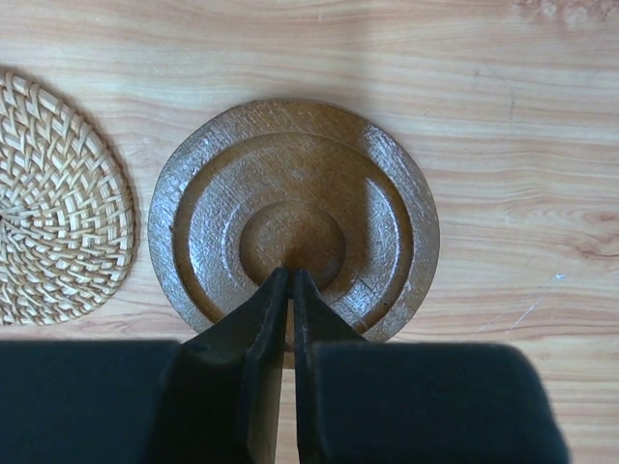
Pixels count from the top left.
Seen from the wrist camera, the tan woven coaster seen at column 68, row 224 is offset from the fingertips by 8.8 cm left.
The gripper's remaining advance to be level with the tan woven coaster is 1.6 cm.
